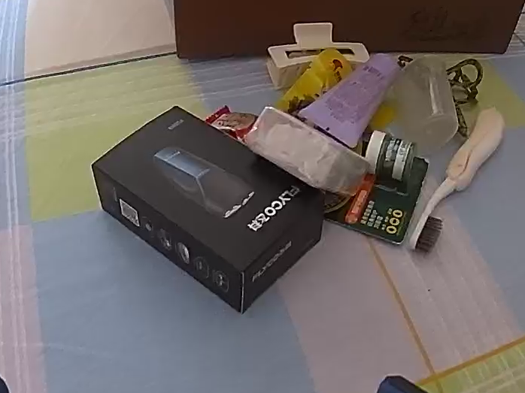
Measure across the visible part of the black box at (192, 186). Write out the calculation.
Physical size: about 13.6 cm
Opposite edges: (127, 137), (293, 263)
Size in pixels = sqrt((293 - 127)^2 + (263 - 137)^2) = 208 px
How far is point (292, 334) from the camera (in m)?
0.330
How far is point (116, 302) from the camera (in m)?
0.348
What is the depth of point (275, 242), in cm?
31.9
